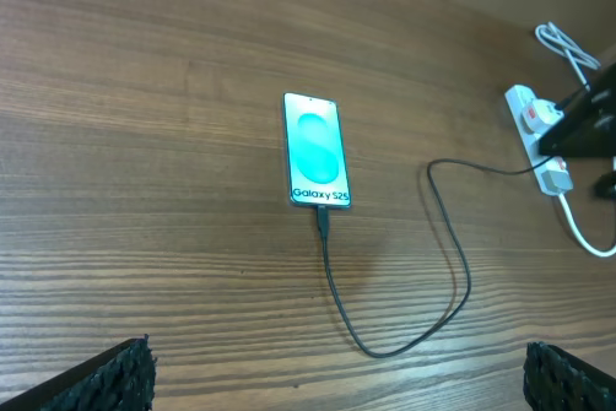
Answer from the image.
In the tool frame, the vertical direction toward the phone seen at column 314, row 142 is down.
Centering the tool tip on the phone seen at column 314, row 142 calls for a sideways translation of 36 mm to the left.
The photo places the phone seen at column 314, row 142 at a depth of 452 mm.
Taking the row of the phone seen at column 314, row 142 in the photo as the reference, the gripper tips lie below it.
